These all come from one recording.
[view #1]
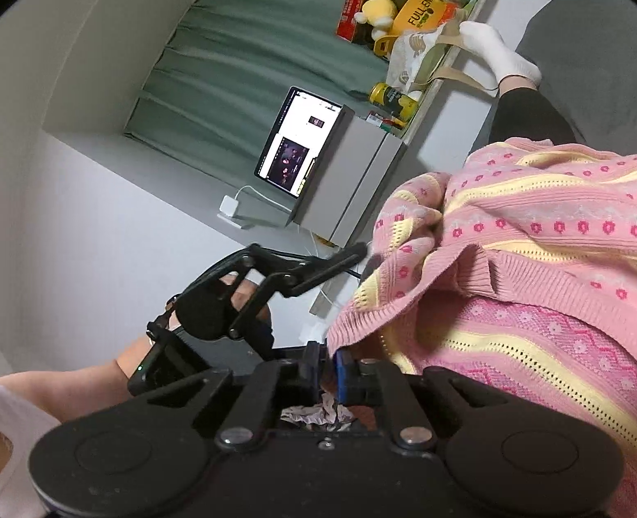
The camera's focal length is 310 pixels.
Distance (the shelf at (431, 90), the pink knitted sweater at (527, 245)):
25.3 inches.
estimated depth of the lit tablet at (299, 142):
35.0 inches.
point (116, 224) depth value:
33.7 inches.
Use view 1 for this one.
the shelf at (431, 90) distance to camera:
25.3 inches.
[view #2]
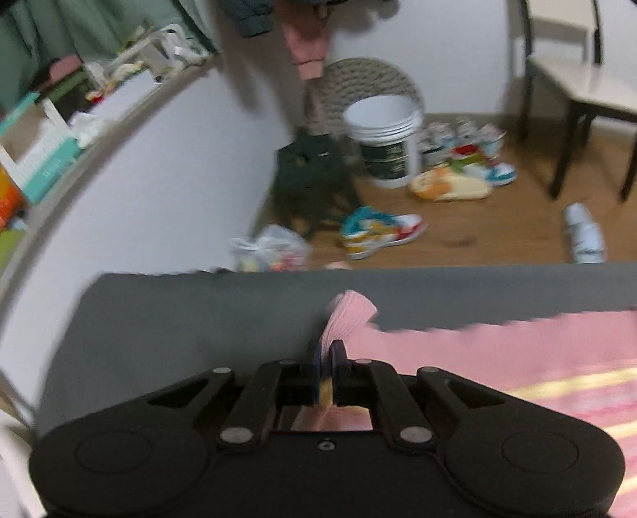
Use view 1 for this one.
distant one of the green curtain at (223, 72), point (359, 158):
The green curtain at (223, 72).
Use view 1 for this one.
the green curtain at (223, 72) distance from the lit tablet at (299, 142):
33.8 inches.
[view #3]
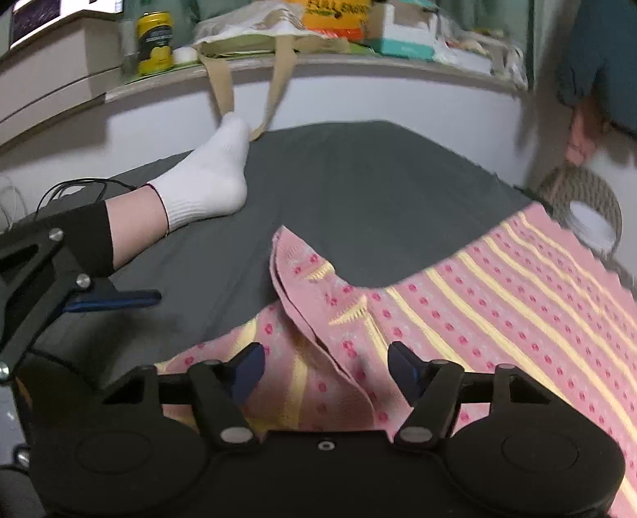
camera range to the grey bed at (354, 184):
15.0 inches.
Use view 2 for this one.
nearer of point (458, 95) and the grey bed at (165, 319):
The grey bed at (165, 319).
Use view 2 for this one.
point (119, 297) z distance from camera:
13.7 inches.
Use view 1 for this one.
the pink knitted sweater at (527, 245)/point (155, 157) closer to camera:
The pink knitted sweater at (527, 245).
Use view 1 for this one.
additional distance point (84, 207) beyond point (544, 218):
27.8 inches.
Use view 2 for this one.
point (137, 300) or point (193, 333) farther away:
Point (137, 300).
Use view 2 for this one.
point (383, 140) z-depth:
33.5 inches.
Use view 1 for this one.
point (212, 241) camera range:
32.3 inches.
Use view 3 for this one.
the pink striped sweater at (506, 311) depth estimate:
8.9 inches.
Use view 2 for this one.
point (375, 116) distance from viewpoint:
36.5 inches.
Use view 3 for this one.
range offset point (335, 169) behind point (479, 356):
8.6 inches.
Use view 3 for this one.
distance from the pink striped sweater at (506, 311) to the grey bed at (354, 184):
9.4 inches.
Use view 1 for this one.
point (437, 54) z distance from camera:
26.3 inches.
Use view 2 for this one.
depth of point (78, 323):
13.7 inches.
